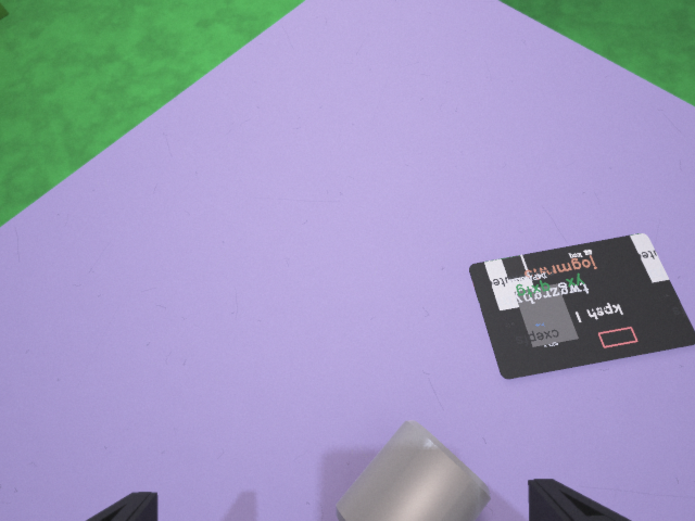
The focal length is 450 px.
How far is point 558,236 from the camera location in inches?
8.44

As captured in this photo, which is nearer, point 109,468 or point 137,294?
point 109,468

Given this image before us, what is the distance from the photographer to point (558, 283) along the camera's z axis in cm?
20.4

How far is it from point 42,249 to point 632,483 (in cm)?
28.6

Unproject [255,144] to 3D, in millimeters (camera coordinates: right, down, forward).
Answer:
(-51, -64, 246)

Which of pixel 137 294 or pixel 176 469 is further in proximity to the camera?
pixel 137 294

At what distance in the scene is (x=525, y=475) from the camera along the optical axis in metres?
0.176

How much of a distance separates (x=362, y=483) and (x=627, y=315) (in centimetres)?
13.5

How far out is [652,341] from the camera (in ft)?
0.630

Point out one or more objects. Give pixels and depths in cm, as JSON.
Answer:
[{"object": "card", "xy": [579, 306], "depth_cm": 20.0}, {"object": "plug", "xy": [414, 483], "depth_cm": 15.4}]

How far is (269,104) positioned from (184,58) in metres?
1.400

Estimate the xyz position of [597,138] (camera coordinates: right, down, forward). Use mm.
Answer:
(131, -64, 235)

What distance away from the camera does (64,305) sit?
21.5cm

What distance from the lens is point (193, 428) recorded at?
19.0 cm

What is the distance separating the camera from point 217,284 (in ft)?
0.704

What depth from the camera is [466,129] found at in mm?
242

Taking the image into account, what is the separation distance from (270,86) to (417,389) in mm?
188
